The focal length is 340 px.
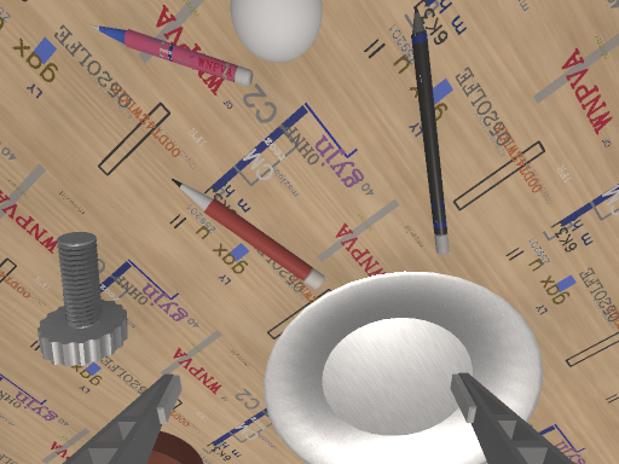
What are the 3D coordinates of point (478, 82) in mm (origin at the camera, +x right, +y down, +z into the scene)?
(93, -82, 190)

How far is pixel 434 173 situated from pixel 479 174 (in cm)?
3.1

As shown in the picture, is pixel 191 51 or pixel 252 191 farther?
pixel 252 191

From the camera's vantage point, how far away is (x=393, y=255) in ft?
0.74

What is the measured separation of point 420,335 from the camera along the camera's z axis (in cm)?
24.3

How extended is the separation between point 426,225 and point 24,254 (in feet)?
0.88

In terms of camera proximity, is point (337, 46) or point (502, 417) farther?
point (337, 46)

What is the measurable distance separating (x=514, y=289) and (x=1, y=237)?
0.34m

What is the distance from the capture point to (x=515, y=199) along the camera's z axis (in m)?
0.21

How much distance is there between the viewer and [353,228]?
0.724ft

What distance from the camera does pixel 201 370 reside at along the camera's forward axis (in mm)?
263

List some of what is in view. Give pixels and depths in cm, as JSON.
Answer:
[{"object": "pen", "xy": [429, 132], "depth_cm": 19.2}, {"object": "ball", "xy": [277, 27], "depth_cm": 14.7}, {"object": "bolt", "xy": [84, 311], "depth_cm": 20.9}, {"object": "marker", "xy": [254, 237], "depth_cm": 21.3}, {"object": "plate", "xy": [397, 370], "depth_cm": 25.4}]

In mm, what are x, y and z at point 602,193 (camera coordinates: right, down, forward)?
(178, -23, 209)

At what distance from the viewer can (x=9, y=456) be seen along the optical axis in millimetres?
300

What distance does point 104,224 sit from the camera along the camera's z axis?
22.3 cm

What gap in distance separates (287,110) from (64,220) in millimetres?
161

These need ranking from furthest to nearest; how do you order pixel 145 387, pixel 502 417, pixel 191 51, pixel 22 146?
pixel 145 387 > pixel 22 146 > pixel 191 51 > pixel 502 417

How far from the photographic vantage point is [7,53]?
190mm
